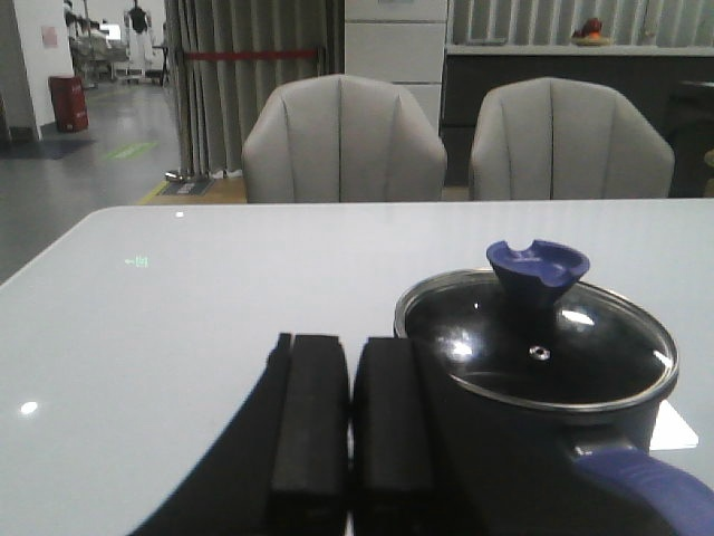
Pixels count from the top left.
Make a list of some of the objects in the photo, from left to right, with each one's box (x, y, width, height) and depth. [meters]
1. beige upholstered chair: [243, 75, 203, 128], 1.389 m
2. black cooking pot: [395, 240, 319, 296], 0.337 m
3. beige upholstered chair: [470, 78, 204, 122], 1.380 m
4. blue pot lid knob: [486, 240, 104, 69], 0.316 m

